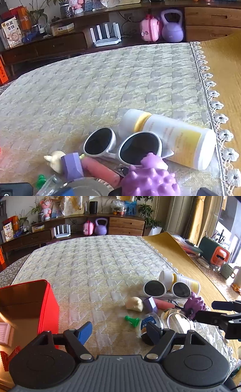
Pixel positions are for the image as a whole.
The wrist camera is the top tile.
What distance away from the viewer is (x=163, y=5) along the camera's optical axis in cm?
151.8

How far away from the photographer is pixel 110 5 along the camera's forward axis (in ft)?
5.861

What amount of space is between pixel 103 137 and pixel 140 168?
82 mm

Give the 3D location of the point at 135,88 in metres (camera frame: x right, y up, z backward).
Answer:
(0.027, 0.017, -0.391)

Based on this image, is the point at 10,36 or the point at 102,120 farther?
the point at 10,36

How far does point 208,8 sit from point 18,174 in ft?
5.002

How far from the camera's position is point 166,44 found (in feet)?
1.902

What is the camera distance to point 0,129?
37.6 cm

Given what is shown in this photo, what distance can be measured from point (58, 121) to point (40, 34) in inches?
80.31

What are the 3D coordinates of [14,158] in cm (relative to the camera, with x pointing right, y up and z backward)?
(-16.6, -8.6, -29.1)

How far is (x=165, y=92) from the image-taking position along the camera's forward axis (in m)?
0.360

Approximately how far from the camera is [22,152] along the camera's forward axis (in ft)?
0.978

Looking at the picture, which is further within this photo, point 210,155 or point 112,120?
point 112,120

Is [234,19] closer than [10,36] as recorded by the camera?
Yes

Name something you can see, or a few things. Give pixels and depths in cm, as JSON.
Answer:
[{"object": "purple spiky toy", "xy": [150, 188], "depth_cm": 15.3}]

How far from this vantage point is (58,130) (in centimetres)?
32.8

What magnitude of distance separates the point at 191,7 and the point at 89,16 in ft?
2.805

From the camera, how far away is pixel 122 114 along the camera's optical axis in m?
0.328
